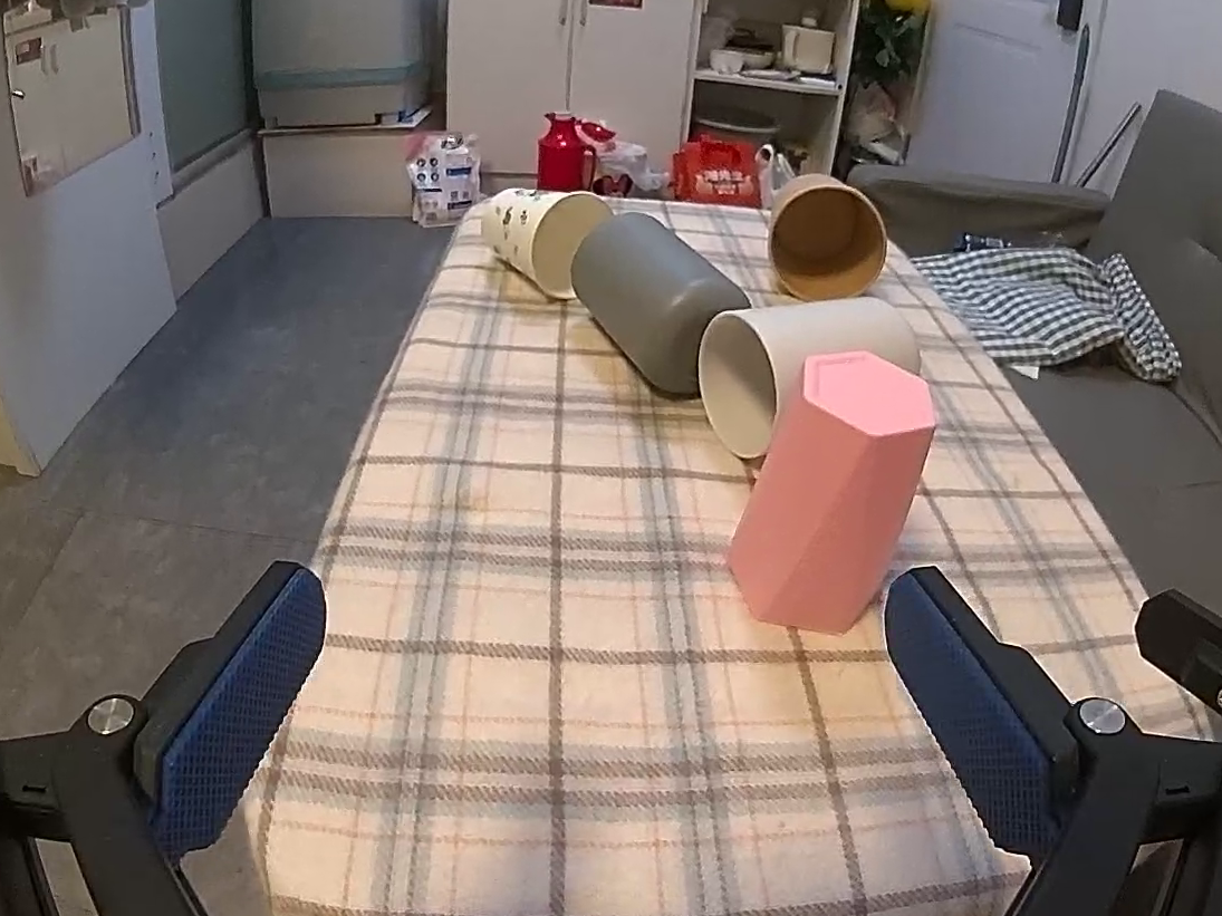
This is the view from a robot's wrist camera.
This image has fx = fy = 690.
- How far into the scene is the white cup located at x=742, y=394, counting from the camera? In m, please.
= 0.345
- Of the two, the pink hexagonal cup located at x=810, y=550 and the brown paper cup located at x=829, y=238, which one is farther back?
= brown paper cup
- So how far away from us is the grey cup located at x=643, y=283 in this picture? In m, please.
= 0.360
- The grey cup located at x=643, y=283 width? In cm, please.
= 6.7
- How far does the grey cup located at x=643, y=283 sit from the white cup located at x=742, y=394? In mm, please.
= 78
